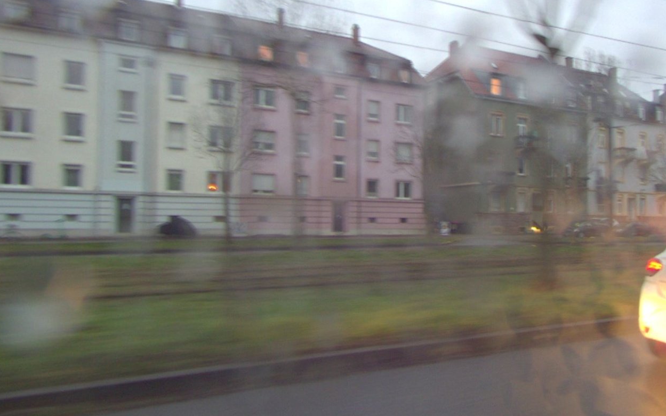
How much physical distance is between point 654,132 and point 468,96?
26.2m

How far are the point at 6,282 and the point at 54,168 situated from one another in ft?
85.3

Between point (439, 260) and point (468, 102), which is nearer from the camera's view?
point (439, 260)

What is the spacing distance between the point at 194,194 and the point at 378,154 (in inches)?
582

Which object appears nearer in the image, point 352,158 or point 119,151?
point 119,151

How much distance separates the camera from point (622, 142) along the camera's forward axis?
5500 cm

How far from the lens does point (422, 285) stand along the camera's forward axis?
922cm

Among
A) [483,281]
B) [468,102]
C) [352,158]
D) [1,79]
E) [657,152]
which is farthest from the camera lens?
[657,152]

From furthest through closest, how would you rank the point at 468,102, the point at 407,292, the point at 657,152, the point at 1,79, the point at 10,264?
the point at 657,152 → the point at 468,102 → the point at 1,79 → the point at 10,264 → the point at 407,292

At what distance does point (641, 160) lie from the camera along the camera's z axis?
185ft

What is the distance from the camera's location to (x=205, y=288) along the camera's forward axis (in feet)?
30.4

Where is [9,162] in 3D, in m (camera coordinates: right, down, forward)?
(-19.11, -2.63, 32.88)

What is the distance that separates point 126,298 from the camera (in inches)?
331

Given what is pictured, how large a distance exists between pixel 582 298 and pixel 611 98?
754 inches

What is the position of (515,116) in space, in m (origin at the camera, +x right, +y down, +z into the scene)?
(17.55, -8.45, 49.01)

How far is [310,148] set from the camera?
40302mm

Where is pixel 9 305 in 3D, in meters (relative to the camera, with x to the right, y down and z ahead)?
(-4.49, 1.30, 7.75)

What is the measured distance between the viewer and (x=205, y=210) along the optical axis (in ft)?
122

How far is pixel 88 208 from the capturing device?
34301 mm

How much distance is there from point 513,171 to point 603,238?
82.4 feet

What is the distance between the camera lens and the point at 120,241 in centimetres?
3052

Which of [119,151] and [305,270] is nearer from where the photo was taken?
[305,270]

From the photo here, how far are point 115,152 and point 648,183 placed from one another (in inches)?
2137
